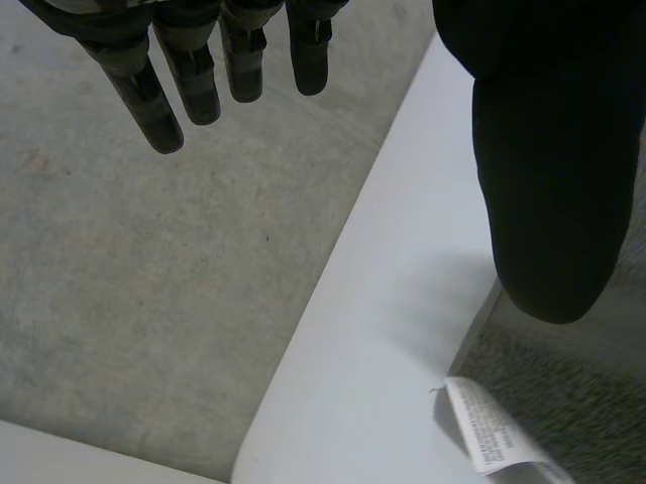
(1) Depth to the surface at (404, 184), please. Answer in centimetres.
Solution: 51
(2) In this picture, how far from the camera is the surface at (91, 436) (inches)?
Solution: 21
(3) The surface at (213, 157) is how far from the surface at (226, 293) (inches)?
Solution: 8
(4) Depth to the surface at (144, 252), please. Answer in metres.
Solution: 0.55
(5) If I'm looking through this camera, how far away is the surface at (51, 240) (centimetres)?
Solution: 52
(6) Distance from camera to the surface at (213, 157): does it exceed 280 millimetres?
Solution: yes
